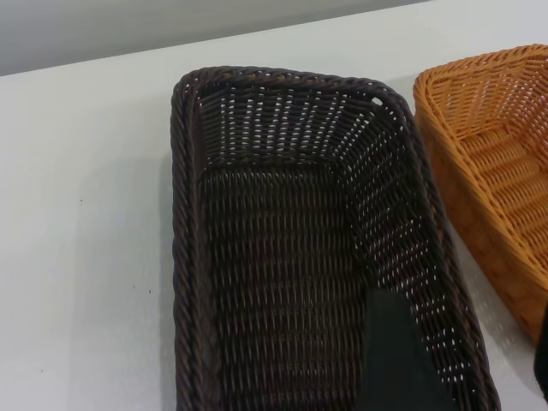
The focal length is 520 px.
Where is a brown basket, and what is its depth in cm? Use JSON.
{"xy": [306, 205], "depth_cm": 48.8}
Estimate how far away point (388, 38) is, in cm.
65.5
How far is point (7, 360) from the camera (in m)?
0.382
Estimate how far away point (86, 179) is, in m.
0.472
